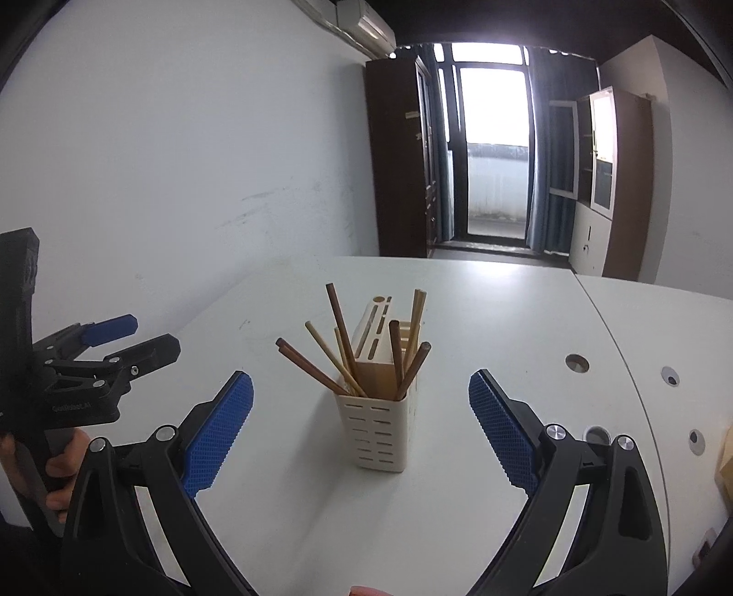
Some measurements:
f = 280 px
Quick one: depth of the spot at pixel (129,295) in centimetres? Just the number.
51.1
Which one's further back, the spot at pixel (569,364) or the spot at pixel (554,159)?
spot at pixel (554,159)
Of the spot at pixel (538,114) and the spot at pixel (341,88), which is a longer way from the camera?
spot at pixel (538,114)
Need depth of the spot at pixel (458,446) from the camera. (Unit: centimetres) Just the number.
31.4
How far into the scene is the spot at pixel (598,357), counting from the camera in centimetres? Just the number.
39.0
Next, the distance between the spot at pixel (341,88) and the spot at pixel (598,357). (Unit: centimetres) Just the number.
173.5
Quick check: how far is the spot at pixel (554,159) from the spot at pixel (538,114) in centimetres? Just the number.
44.3
